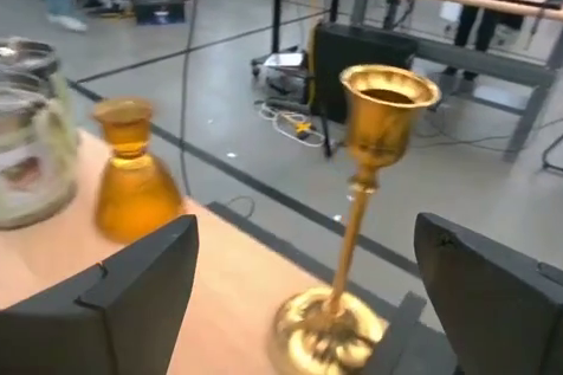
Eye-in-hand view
How much do I need to move up or down, in my own frame, to center the gripper on the brass holder at pixel x=327, y=328 (meters)?
Move 0.106 meters down.
From the wrist camera, does the amber bell-shaped candle stick holder at pixel x=140, y=202 show up left or right of the gripper?
Should be left.
Which side would I find the brass holder at pixel x=327, y=328 on relative to my fingers, left or right?
Right for the brass holder at pixel x=327, y=328.
